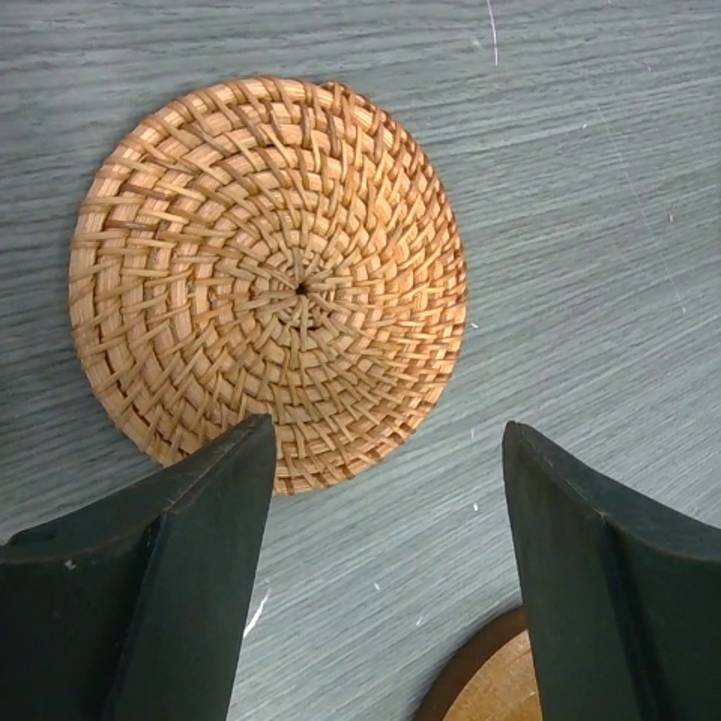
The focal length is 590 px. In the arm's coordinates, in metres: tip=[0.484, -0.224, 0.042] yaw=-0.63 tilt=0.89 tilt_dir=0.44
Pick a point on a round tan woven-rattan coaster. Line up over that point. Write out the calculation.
Round tan woven-rattan coaster: pixel (269, 287)
Going straight down, the gripper lands at: (352, 416)
Error right in the picture: about -0.024 m
Error up in the picture: about 0.036 m
Picture right, in the arm's axes = (cos(yaw), sin(yaw)) = (cos(-0.63), sin(-0.63)) = (0.808, -0.589)
Picture up, in the arm's axes = (-sin(yaw), cos(yaw)) = (0.589, 0.808)
Move = error right * picture right + error up * picture up = -0.024 * (0.808, -0.589) + 0.036 * (0.589, 0.808) = (0.002, 0.043) m
New position = tip + move = (0.484, -0.224) + (0.002, 0.043) = (0.486, -0.181) m
Distance to move = sqrt(0.002^2 + 0.043^2) = 0.043 m
Lined up to begin with (within 0.02 m)? 0.043 >= 0.02, so no
